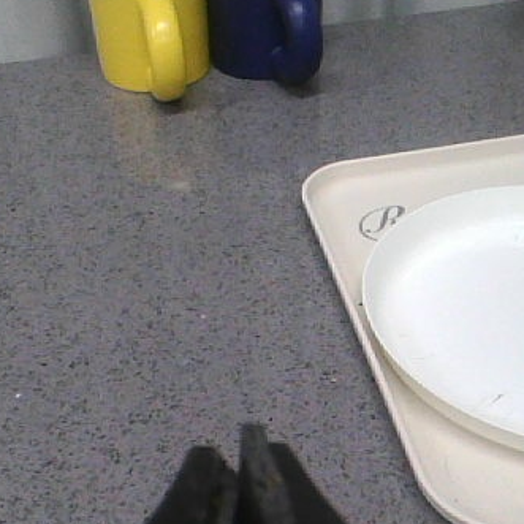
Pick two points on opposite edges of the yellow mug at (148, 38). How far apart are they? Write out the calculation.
Actual span: about 8.1 cm
Opposite edges: (97, 38), (206, 38)
Span in pixels = 206 - 97 = 109 px
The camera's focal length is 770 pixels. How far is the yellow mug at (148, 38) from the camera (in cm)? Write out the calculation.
Distance from the camera = focal length * actual span / span in pixels = 770 * 8.1 / 109 = 57.2 cm
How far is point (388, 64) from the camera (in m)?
0.605
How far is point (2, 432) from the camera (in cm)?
34.8
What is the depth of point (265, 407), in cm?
35.0
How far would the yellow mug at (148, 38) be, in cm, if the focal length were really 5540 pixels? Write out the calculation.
Distance from the camera = focal length * actual span / span in pixels = 5540 * 8.1 / 109 = 411.7 cm
